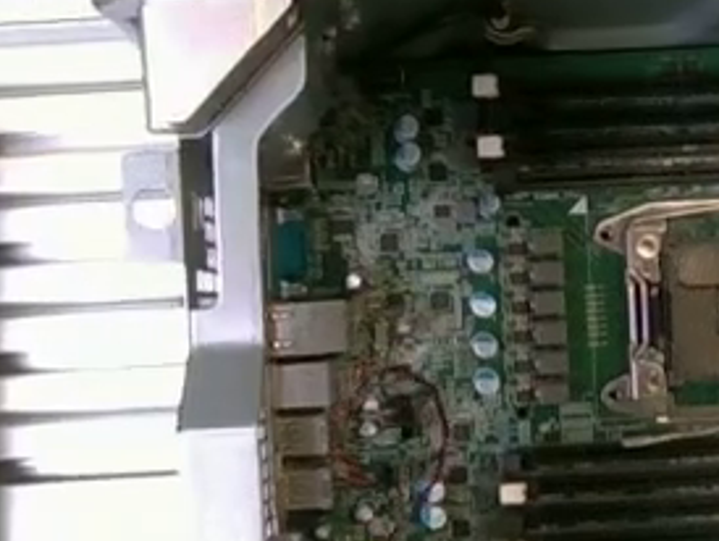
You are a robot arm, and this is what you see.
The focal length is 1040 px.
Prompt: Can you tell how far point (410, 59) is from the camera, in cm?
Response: 35.8 centimeters

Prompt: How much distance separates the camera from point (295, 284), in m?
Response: 0.352 meters

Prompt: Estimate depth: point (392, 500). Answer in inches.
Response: 13.9 inches

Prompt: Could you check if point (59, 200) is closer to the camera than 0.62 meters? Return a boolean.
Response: true

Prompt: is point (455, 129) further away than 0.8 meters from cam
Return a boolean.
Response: false

